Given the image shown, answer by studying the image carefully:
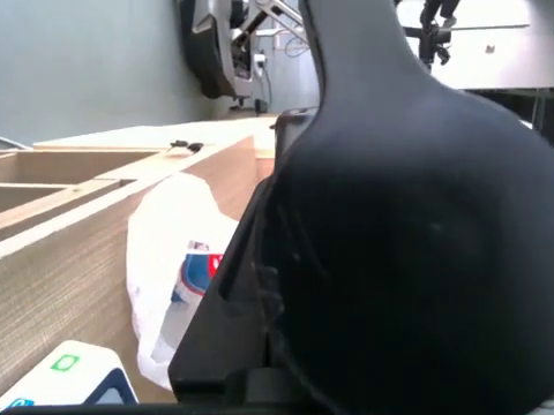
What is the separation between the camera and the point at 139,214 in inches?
16.61

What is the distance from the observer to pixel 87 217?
374 millimetres

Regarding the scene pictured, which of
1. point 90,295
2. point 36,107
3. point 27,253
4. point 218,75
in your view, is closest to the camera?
point 27,253

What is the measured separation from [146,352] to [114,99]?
130.0 centimetres

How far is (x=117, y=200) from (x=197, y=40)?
164.0 cm

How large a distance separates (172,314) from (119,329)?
9.9 cm

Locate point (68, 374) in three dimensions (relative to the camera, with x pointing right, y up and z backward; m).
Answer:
(-0.166, -0.134, -0.317)

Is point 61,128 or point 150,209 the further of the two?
point 61,128

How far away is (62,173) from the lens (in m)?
0.934

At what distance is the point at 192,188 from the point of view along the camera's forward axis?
486mm

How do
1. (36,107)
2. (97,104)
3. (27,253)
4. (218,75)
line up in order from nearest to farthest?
1. (27,253)
2. (36,107)
3. (97,104)
4. (218,75)

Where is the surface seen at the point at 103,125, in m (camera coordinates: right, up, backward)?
(-0.623, 0.299, -1.418)

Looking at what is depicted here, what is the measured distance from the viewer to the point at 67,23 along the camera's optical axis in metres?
1.246

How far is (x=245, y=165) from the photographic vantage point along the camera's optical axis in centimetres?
79.2

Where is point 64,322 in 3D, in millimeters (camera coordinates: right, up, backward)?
(-190, -103, -355)

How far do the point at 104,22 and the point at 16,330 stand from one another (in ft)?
4.550

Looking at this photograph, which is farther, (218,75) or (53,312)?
(218,75)

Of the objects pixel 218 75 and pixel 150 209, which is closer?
pixel 150 209

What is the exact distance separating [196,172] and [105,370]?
312 mm

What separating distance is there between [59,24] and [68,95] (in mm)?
210

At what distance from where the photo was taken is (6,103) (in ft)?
3.469

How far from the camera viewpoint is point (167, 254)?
15.44 inches

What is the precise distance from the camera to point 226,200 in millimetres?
699
